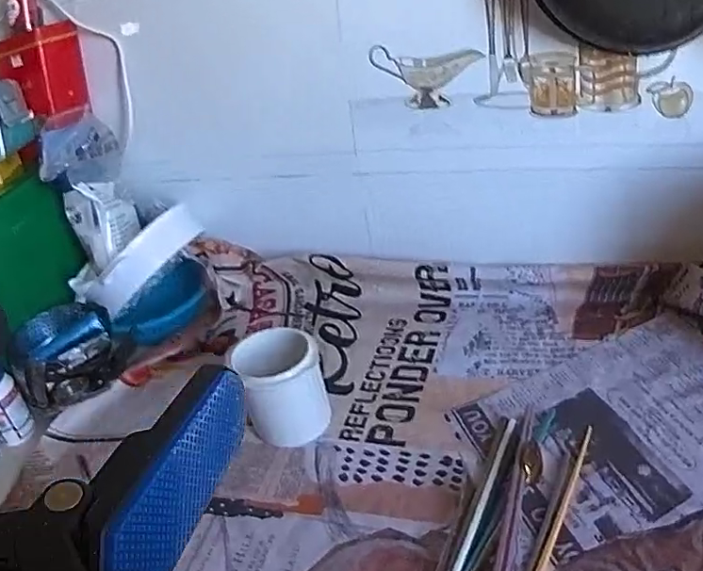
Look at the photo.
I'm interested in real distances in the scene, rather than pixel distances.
how far away is the spot at pixel column 634, row 463 from the spot at pixel column 57, row 498
Use a full sentence.
Measured point to point, the spot at pixel column 57, row 498 and the spot at pixel column 634, row 463 are 0.506 metres apart.

Depth to the spot at pixel column 265, row 177, please. Use a full sentence.
The range from the camera to the spot at pixel column 265, row 177 is 0.775 metres.

Which is nearer to us in this shot, the spot at pixel column 333, row 332 or the spot at pixel column 514, row 415? Use a full sentence.
Of the spot at pixel column 333, row 332 and the spot at pixel column 514, row 415, the shallower in depth is the spot at pixel column 514, row 415.

distance from camera to the spot at pixel column 57, row 498? Use a full sentence.
Measured from the camera, the spot at pixel column 57, row 498 is 0.079 metres away.

